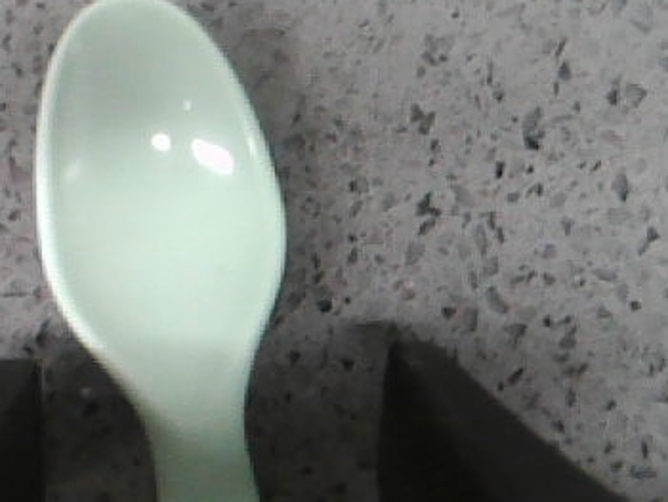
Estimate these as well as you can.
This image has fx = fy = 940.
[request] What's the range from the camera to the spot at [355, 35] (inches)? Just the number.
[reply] 5.2
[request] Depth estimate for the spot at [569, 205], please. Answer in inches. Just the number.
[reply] 5.3
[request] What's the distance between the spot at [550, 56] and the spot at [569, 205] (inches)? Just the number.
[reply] 0.8
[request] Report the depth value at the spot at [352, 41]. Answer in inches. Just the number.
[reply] 5.2
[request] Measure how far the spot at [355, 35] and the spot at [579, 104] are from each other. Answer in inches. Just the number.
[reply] 1.3
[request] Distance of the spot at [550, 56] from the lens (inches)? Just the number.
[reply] 5.3
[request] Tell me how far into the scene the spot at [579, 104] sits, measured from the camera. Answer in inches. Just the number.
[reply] 5.3
